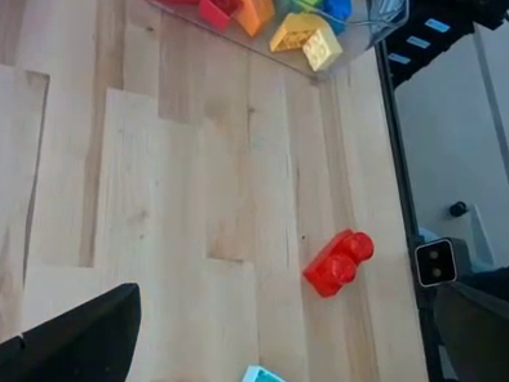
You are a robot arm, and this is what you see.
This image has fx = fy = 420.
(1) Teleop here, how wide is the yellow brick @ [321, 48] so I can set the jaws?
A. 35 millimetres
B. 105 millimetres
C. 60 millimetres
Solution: A
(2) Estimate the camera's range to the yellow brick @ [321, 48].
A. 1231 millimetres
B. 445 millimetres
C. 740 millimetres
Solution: B
